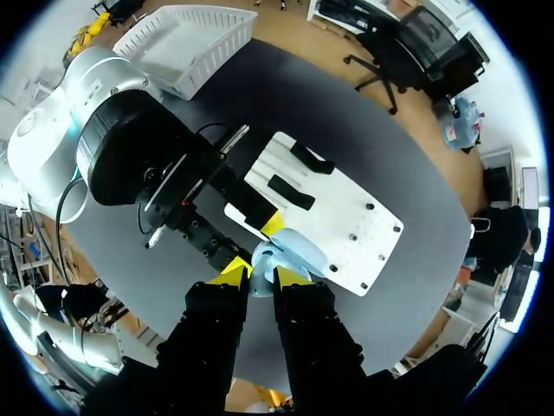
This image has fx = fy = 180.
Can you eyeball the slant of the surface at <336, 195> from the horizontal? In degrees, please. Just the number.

0

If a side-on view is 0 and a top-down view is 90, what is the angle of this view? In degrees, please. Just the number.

86

